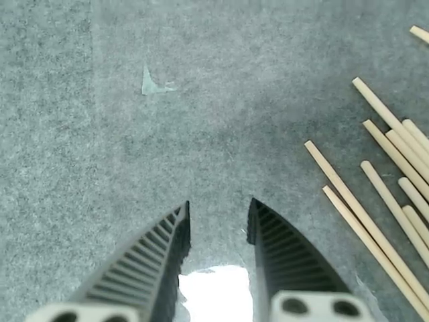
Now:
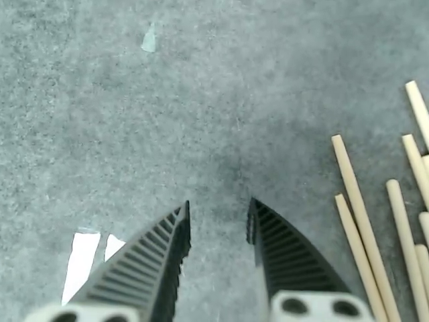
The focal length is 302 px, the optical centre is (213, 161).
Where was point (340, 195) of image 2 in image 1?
[326, 186]
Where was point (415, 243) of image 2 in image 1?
[402, 206]
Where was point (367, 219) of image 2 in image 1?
[354, 198]
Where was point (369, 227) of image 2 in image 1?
[358, 204]
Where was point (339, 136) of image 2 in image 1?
[310, 141]
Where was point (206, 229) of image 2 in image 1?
[233, 243]
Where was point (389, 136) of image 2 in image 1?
[351, 127]
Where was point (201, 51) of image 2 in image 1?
[187, 111]
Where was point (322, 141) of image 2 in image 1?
[299, 148]
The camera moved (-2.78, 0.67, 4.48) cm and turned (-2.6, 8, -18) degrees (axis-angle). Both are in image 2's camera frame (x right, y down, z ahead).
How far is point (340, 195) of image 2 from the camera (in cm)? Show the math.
Same point in image 1: (326, 186)
Lens distortion: small
With the camera's turn undone = (326, 186) rotated by (2.6, -8, 18) degrees = (270, 198)
Shift in x = 270 - 340 = -70 px
Pixels from centre = 270 - 213 = 57 px
Depth = (focal length * move right - pixels from centre * move ahead) / shift = (302 * (-2.78) - 57 * 4.48) / (-70) = (-839.56 - 255.36) / (-70) = -1094.92 / (-70) = 15.6 cm
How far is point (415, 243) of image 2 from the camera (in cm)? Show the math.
Same point in image 1: (402, 206)
Lens distortion: small
With the camera's turn undone = (402, 206) rotated by (2.6, -8, 18) degrees = (328, 235)
Shift in x = 328 - 415 = -87 px
Pixels from centre = 328 - 213 = 115 px
Depth = (focal length * move right - pixels from centre * move ahead) / shift = (302 * (-2.78) - 115 * 4.48) / (-87) = (-839.56 - 515.2) / (-87) = -1354.76 / (-87) = 15.6 cm
